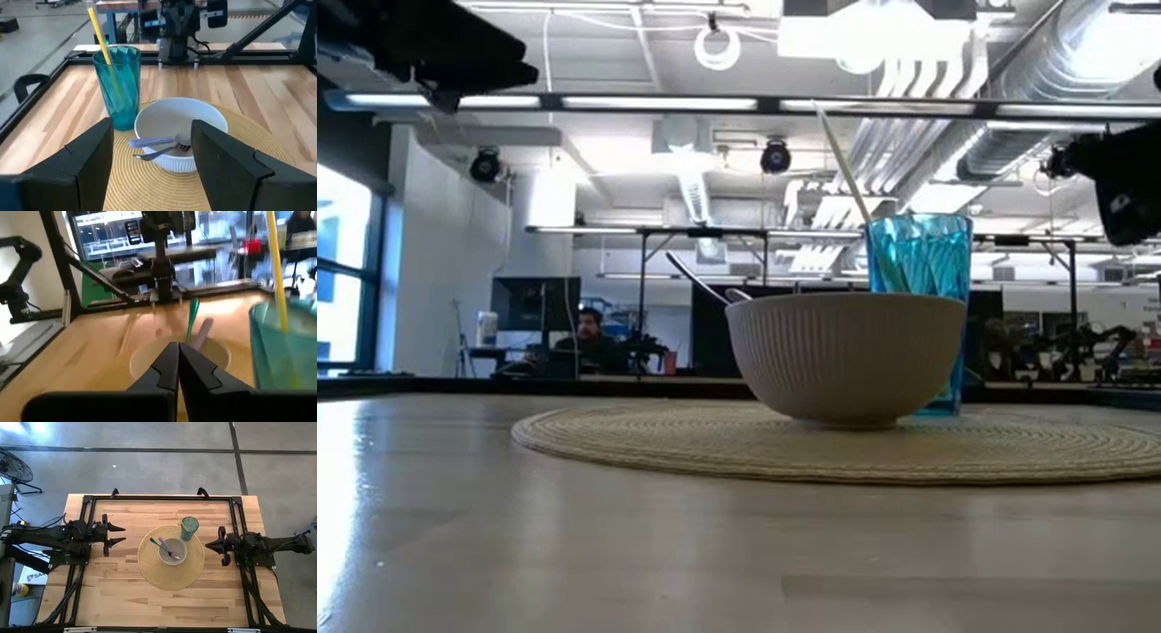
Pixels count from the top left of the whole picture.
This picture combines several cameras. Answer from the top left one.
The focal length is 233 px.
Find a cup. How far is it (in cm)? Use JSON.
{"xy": [119, 82], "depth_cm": 43.1}
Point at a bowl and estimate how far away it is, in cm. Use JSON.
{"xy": [181, 101], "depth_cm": 45.8}
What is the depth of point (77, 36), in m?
4.09
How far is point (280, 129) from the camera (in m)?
0.47
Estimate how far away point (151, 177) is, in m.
0.40
